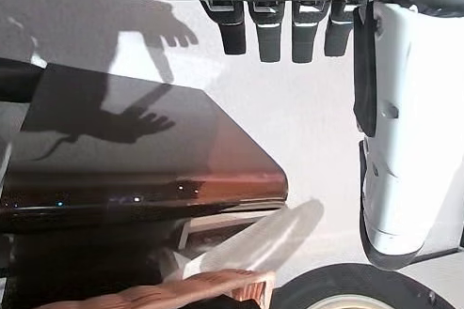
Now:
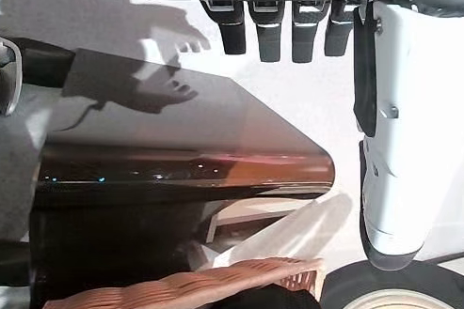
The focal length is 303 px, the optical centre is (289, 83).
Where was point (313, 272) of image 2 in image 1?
[263, 283]
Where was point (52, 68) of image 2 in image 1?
[23, 83]
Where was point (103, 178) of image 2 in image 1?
[62, 204]
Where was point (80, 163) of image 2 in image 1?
[41, 191]
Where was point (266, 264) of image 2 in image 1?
[219, 276]
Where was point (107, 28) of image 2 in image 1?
[80, 44]
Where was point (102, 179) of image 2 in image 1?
[61, 205]
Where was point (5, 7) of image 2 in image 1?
out of view
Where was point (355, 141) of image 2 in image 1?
[327, 149]
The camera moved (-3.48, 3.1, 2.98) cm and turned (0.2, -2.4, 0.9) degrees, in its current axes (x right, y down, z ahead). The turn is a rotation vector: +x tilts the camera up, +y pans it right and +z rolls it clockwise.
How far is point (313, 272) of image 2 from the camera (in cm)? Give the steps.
In image 1: (263, 283)
Lens distortion: small
Without the rotation = (263, 283) rotated by (-0.2, 2.4, -0.9) degrees = (279, 284)
Disparity in x = 279 - 313 = -34 px
Pixels from centre = 279 - 289 = -10 px
Depth = (focal length * move right - pixels from centre * move ahead) / disparity = (303 * (-3.48) - (-10) * 2.98) / (-34) = (-1054.44 - (-29.8)) / (-34) = -1024.64 / (-34) = 30.1 cm
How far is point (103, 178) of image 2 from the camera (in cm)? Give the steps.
In image 1: (62, 204)
Lens distortion: small
Without the rotation = (62, 204) rotated by (-0.2, 2.4, -0.9) degrees = (83, 205)
Disparity in y = 205 - 178 = 27 px
Pixels from centre = 205 - 83 = 122 px
Depth = (focal length * move down - pixels from centre * move ahead) / disparity = (303 * 3.1 - 122 * 2.98) / 27 = (939.3 - 363.56) / 27 = 575.74 / 27 = 21.3 cm
